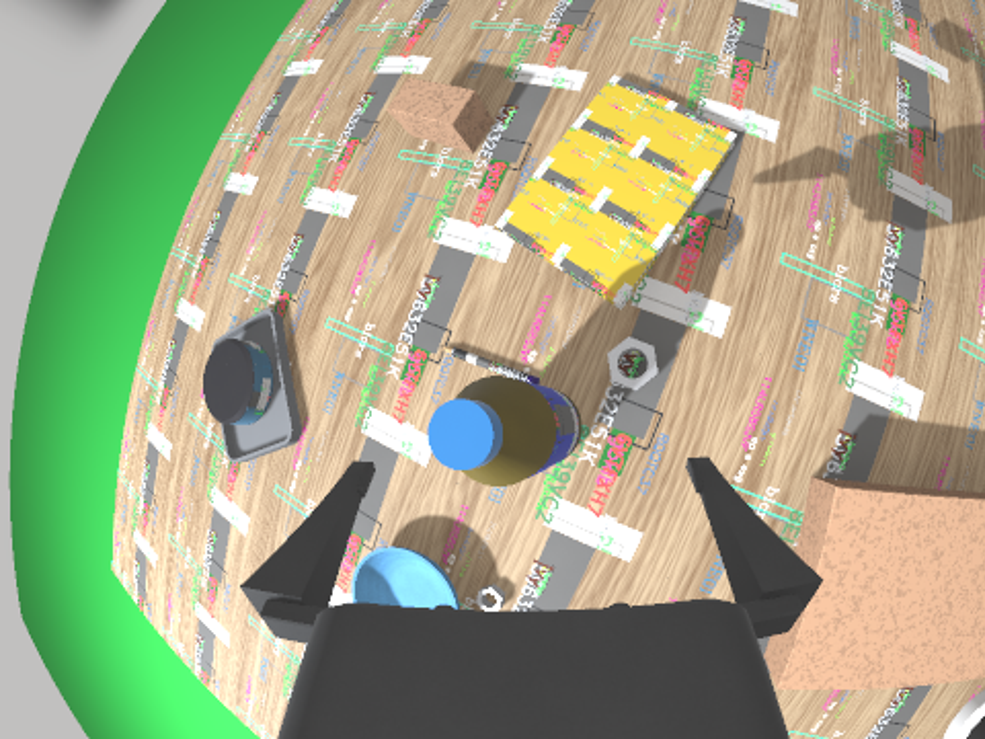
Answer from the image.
In the tool frame, what is the left/right and up/down move toward the box @ (x=442, y=113)?
a) right 2.7 inches; down 4.9 inches b) right 2.7 inches; up 4.9 inches c) left 2.7 inches; up 4.9 inches d) left 2.7 inches; down 4.9 inches
Answer: c
In the tool frame, what is the left/right and up/down move toward the book @ (x=616, y=187)?
a) left 2.6 inches; up 2.6 inches b) right 2.6 inches; down 2.6 inches c) left 2.6 inches; down 2.6 inches d) right 2.6 inches; up 2.6 inches
Answer: d
In the tool frame, what is the left/right and up/down move toward the nut @ (x=495, y=592)?
a) right 0.9 inches; down 8.0 inches b) right 0.9 inches; up 8.0 inches c) left 0.9 inches; up 8.0 inches d) left 0.9 inches; down 8.0 inches
Answer: d
In the tool frame, what is the left/right and up/down move toward the bowl @ (x=403, y=579)?
a) right 4.1 inches; up 8.8 inches b) right 4.1 inches; down 8.8 inches c) left 4.1 inches; up 8.8 inches d) left 4.1 inches; down 8.8 inches
Answer: d
